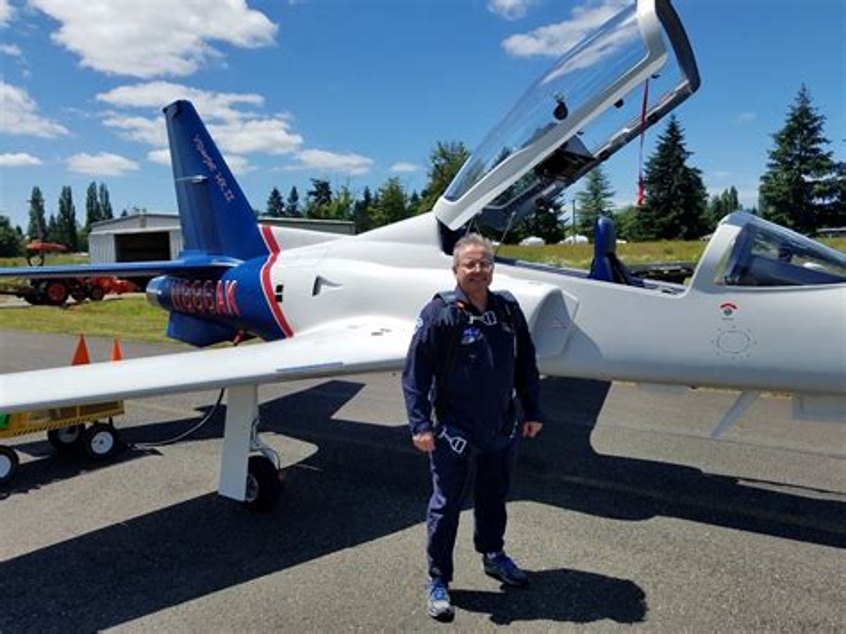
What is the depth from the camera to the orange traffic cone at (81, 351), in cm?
554.7
